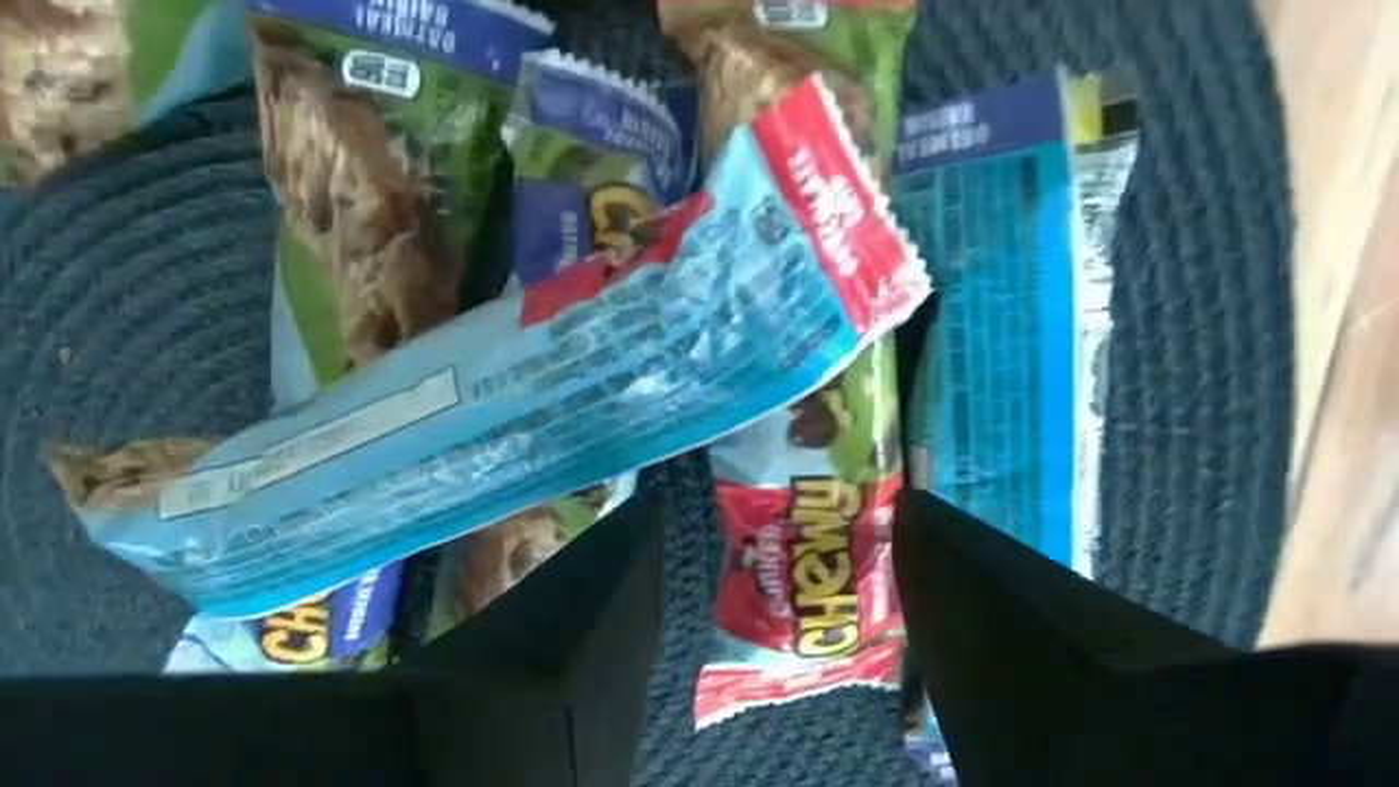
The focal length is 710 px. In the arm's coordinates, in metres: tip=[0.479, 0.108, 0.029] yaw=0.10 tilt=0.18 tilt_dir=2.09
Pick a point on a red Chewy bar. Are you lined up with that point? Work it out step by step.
Red Chewy bar: at (798, 556)
Where the gripper would land: (779, 516)
Gap right in the picture ≈ 0.004 m
Gap up in the picture ≈ -0.004 m
Picture right, in the arm's axes = (cos(yaw), sin(yaw)) = (cos(0.10), sin(0.10)) = (0.995, 0.100)
Picture up, in the arm's axes = (-sin(yaw), cos(yaw)) = (-0.100, 0.995)
Move = gap right × picture right + gap up × picture up = 0.004 × (0.995, 0.100) + (-0.004) × (-0.100, 0.995) = (0.004, -0.004) m
New position = tip + move = (0.479, 0.108) + (0.004, -0.004) = (0.483, 0.104) m
Distance to move = √(0.004² + (-0.004)²) = 0.006 m
Lined up (within 0.02 m)? 0.006 < 0.02, so yes
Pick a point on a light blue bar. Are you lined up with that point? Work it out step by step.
Light blue bar: at (503, 416)
Where the gripper would land: (779, 516)
Gap right in the picture ≈ -0.034 m
Gap up in the picture ≈ 0.020 m
Picture right, in the arm's axes = (cos(yaw), sin(yaw)) = (cos(0.10), sin(0.10)) = (0.995, 0.100)
Picture up, in the arm's axes = (-sin(yaw), cos(yaw)) = (-0.100, 0.995)
Move = gap right × picture right + gap up × picture up = -0.034 × (0.995, 0.100) + 0.020 × (-0.100, 0.995) = (-0.036, 0.017) m
New position = tip + move = (0.479, 0.108) + (-0.036, 0.017) = (0.443, 0.125) m
Distance to move = √((-0.036)² + 0.017²) = 0.040 m
Lined up (within 0.02 m)? 0.040 ≥ 0.02, so no
